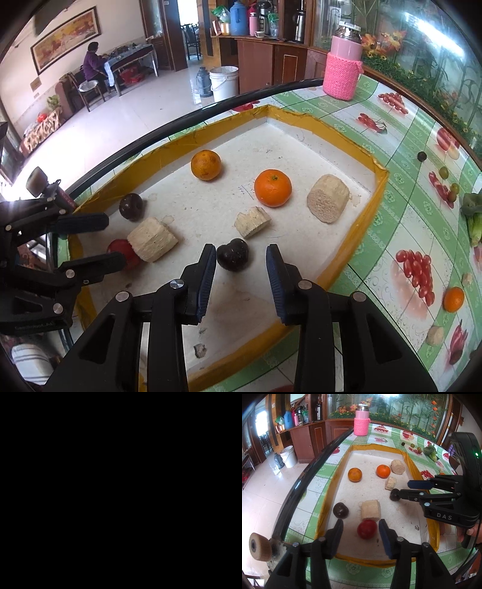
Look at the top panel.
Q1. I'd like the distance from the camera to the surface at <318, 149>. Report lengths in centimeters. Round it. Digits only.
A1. 21

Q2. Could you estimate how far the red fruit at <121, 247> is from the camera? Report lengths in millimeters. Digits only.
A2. 129

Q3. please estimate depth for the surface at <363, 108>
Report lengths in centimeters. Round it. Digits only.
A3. 31

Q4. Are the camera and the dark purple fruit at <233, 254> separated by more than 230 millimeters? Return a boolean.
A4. false

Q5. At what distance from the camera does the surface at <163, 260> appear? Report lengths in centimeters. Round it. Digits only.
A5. 15

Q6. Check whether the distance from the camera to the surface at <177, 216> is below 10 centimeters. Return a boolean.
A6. false

